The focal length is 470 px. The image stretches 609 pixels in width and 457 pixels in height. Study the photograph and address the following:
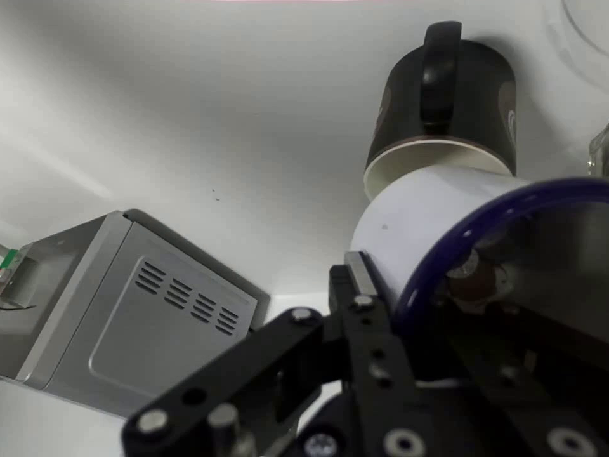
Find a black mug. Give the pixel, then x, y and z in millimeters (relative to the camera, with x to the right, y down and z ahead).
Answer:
[469,89], at (92, -78, 260)

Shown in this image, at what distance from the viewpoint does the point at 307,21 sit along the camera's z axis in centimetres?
30.9

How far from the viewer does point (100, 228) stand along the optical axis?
22.48 inches

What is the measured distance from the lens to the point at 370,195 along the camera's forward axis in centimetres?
29.2

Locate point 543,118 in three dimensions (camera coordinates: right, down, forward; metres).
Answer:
(0.168, -0.077, 0.328)

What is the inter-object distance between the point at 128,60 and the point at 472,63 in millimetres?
271

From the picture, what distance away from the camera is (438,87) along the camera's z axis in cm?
23.8

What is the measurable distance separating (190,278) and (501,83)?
0.451 m

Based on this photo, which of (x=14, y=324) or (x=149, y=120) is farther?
(x=14, y=324)

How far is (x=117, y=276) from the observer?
1.771 ft

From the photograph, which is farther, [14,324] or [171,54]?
[14,324]

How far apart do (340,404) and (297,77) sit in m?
0.298

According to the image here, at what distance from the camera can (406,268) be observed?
0.466ft

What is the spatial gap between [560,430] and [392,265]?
7.9 centimetres

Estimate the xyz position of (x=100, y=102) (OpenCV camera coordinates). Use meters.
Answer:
(-0.195, -0.120, 0.434)

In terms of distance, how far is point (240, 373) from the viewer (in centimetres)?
9.8

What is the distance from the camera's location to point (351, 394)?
0.097 m

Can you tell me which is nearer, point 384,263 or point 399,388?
point 399,388
